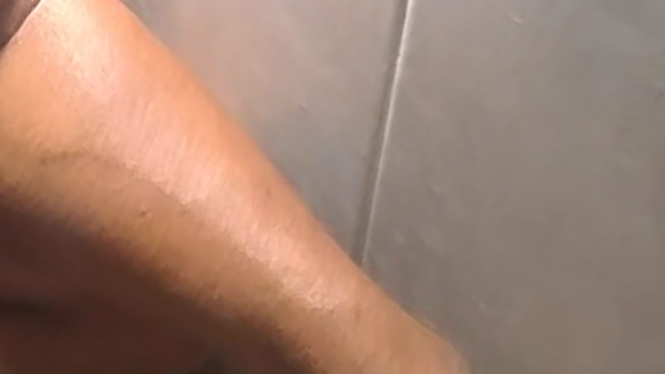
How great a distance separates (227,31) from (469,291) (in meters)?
0.163

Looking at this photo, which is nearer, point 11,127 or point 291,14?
point 11,127

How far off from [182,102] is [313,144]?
0.092 m

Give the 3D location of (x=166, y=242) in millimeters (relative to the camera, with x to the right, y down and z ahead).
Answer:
(-60, 20, 279)

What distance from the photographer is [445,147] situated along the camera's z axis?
12.90 inches

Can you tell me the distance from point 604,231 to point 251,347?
13.0 centimetres

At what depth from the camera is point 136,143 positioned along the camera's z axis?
0.282 meters

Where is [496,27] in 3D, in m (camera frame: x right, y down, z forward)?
(0.052, -0.051, 0.280)

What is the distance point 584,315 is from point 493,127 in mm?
82

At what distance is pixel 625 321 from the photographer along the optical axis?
305 millimetres

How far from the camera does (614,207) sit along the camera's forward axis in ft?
0.933

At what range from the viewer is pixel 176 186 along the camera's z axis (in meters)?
0.282

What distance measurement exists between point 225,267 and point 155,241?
27 mm

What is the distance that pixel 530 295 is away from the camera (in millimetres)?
333

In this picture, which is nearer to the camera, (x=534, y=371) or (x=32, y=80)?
(x=32, y=80)

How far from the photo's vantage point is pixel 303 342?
26.8 cm

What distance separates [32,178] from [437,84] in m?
0.154

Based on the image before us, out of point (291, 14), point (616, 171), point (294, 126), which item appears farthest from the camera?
point (294, 126)

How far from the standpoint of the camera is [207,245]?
10.96 inches

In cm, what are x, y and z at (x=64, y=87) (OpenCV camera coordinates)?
(-9.7, -3.6, 28.2)

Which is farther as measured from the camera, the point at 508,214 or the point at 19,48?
the point at 508,214

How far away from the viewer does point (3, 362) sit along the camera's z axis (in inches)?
12.91

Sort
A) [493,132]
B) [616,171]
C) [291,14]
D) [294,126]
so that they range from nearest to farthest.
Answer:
[616,171] → [493,132] → [291,14] → [294,126]
